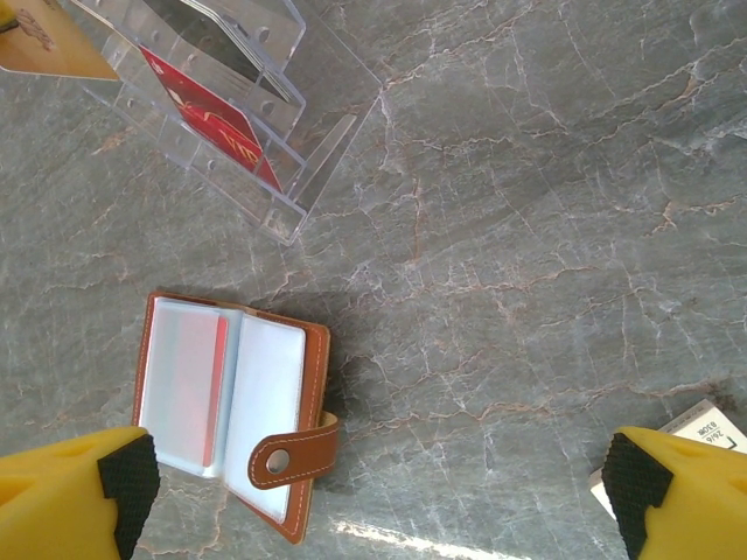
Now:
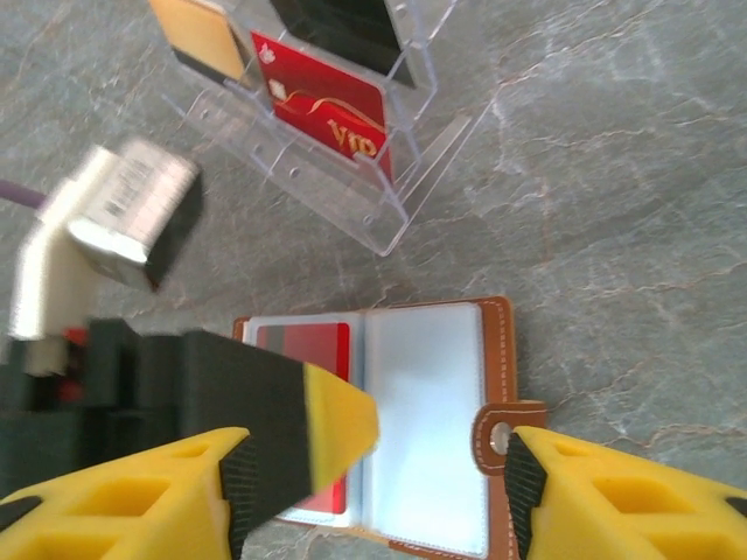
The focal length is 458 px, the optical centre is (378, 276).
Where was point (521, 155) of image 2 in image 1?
[402, 156]
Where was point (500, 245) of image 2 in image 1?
[380, 241]
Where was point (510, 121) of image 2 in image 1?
[395, 122]
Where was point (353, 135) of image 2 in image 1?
[239, 145]
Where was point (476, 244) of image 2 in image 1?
[361, 238]
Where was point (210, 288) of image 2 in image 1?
[147, 266]
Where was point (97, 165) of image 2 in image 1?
moved
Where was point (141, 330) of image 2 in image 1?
[93, 301]
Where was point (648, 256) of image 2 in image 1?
[496, 258]
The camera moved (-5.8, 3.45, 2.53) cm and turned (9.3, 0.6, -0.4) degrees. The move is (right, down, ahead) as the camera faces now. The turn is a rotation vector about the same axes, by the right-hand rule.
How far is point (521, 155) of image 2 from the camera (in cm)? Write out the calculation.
Same point in image 1: (402, 156)
Lens distortion: small
Without the rotation = (402, 156) rotated by (-9.3, -0.6, 0.4) degrees = (397, 233)
Shift in x = 397 - 521 = -124 px
Pixels from centre = 397 - 378 = 19 px
Depth = (focal length * move right - pixels from centre * move ahead) / shift = (458 * (-5.8) - 19 * 2.53) / (-124) = (-2656.4 - 48.07) / (-124) = -2704.47 / (-124) = 21.8 cm
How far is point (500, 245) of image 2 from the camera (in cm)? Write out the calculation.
Same point in image 1: (380, 241)
Lens distortion: small
Without the rotation = (380, 241) rotated by (-9.3, -0.6, 0.4) degrees = (375, 316)
Shift in x = 375 - 500 = -125 px
Pixels from centre = 375 - 378 = -3 px
Depth = (focal length * move right - pixels from centre * move ahead) / shift = (458 * (-5.8) - (-3) * 2.53) / (-125) = (-2656.4 - (-7.59)) / (-125) = -2648.81 / (-125) = 21.2 cm
